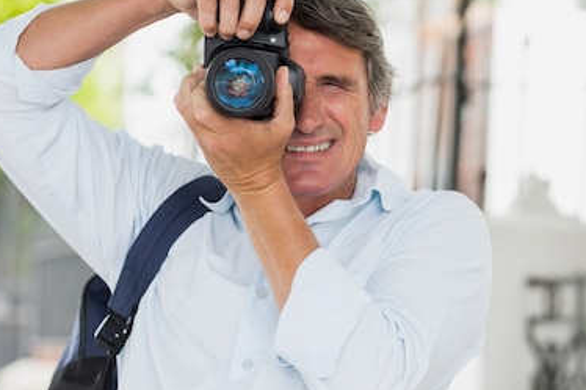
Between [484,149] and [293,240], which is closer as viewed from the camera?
[293,240]

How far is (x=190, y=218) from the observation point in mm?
2355

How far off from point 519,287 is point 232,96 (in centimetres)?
390

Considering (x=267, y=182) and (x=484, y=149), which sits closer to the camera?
(x=267, y=182)

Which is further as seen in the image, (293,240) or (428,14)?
(428,14)

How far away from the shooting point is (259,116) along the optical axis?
2.05m

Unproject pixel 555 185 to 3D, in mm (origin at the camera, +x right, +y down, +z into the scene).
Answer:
(1609, -57, 8873)

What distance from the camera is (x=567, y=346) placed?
5690 mm

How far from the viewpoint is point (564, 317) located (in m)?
5.77

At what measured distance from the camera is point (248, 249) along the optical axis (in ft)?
7.61

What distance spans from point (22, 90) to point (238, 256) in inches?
17.2

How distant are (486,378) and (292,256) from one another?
3657 millimetres

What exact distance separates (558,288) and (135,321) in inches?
148

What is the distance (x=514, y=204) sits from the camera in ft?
19.7

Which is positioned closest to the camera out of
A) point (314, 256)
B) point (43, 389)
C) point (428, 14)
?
point (314, 256)

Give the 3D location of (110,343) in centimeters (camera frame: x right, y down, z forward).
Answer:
(-29, 24, 231)

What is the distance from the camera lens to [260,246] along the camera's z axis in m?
2.07

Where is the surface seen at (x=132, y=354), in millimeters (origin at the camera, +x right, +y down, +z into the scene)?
(-250, 248, 2267)

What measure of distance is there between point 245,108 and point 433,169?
4.05 meters

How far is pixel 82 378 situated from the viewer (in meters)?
2.38

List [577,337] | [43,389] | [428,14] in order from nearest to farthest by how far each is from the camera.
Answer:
[577,337], [43,389], [428,14]

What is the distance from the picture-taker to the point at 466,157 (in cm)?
913

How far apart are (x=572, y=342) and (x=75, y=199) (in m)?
3.66
